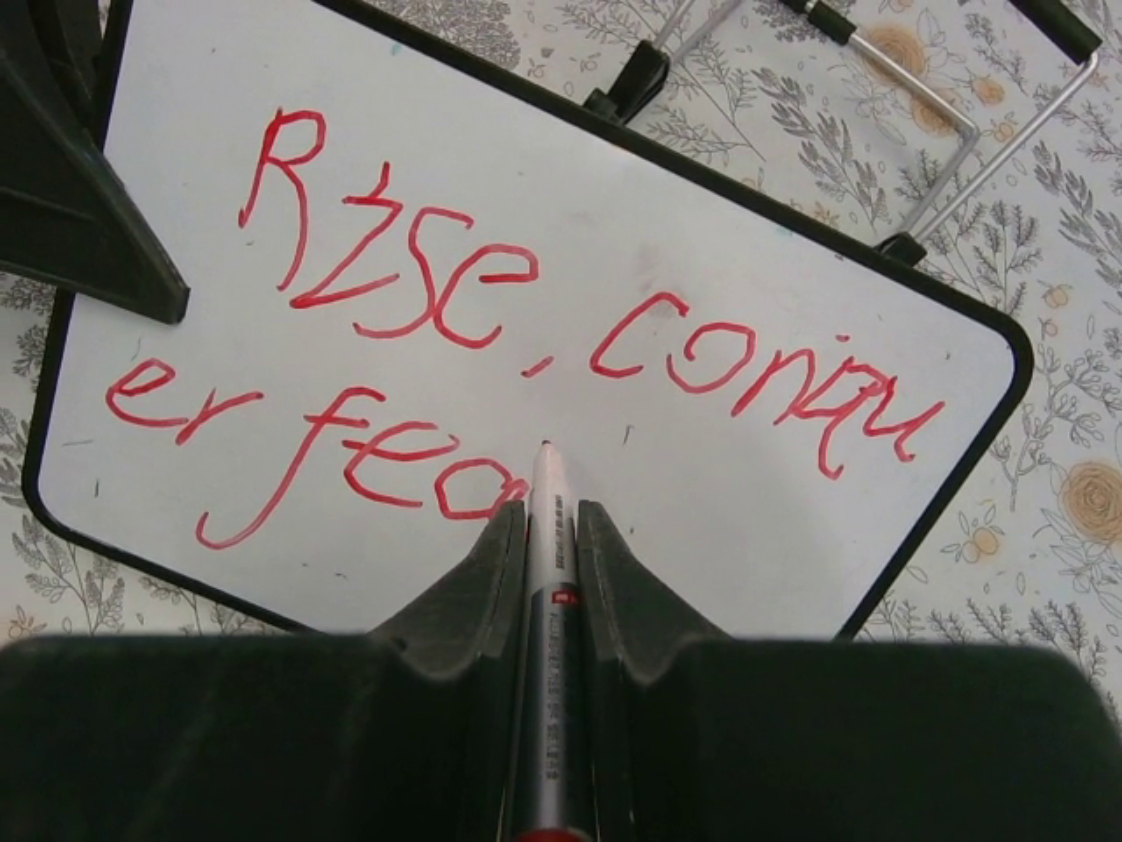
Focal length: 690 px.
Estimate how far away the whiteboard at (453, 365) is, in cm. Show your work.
True size: about 25.5 cm
Edge pixels: (169, 254), (917, 546)
Apparent size = sqrt((917 - 169)^2 + (546 - 254)^2) = 803 px
Distance = focal length * true size / apparent size = 690 * 25.5 / 803 = 21.9 cm
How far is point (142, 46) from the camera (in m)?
0.20
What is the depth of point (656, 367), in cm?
21.1
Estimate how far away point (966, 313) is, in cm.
20.7
